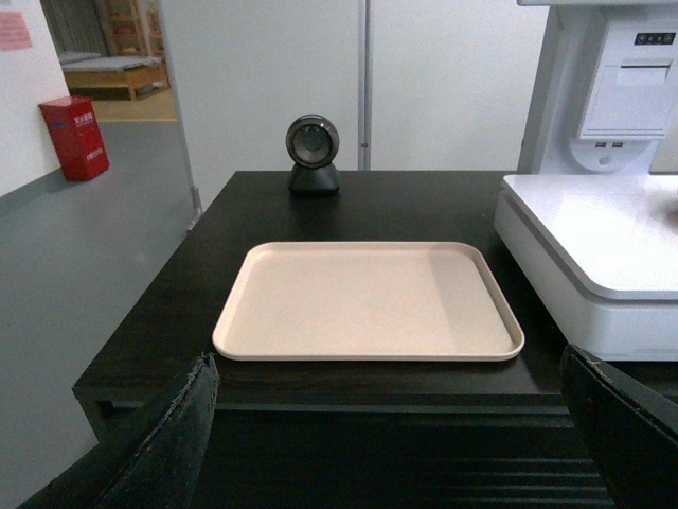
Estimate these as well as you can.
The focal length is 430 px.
Guess how far the point at (222, 354) is from the lens.
1) 689mm
2) 242mm
3) 408mm
4) 1163mm
3
Is the point at (639, 57) at less than 900mm from the camera?
1) Yes
2) No
1
Could you estimate how far the point at (500, 227) is from the camera?
1) 1136mm
2) 584mm
3) 2211mm
2
The tray at (234, 330) is how far from the camera?
1) 290mm
2) 189mm
3) 445mm
3
Check whether the distance from the camera to the point at (392, 286) is below 700mm.
1) No
2) Yes
2
Could you check which is nearer to the camera, the point at (641, 461) or the point at (449, 422)?
1) the point at (449, 422)
2) the point at (641, 461)
2
Find the real distance, not the image one, between the tray at (234, 330) and the point at (462, 487).
1) 403mm
2) 279mm
2
Roughly how far is the point at (222, 354) from the point at (639, 57) in the actual scene?
1) 626mm
2) 2351mm
3) 1213mm
4) 323mm
1
